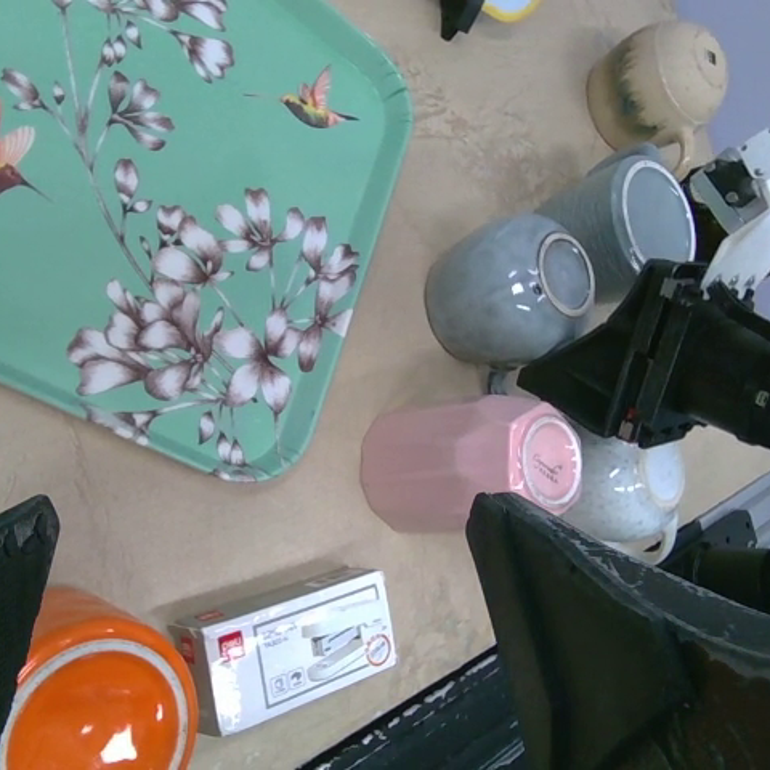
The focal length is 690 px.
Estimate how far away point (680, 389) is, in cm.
35.6
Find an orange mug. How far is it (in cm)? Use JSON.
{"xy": [106, 706], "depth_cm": 24.7}
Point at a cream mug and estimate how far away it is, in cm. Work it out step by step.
Position in the image: (660, 79)
Edge pixels: (602, 60), (712, 115)
Apparent size = sqrt((712 - 602)^2 + (115 - 60)^2) = 123 px
True size: about 10.3 cm
Distance = focal length * true size / apparent size = 690 * 10.3 / 123 = 57.8 cm
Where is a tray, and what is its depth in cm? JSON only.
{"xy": [116, 255], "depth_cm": 35.5}
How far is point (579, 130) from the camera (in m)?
0.603
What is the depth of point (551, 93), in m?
0.589
